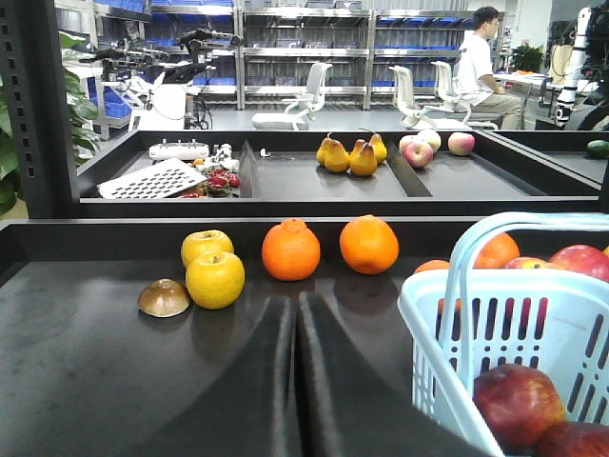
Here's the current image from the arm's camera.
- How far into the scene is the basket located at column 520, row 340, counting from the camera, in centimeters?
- 45.9 centimeters.
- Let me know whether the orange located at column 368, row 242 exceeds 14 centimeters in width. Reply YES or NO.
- NO.
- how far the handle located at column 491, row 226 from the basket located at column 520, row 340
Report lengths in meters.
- 0.211 meters.
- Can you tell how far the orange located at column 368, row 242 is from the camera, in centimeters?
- 72.0 centimeters.
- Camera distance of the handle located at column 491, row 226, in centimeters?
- 30.8 centimeters.
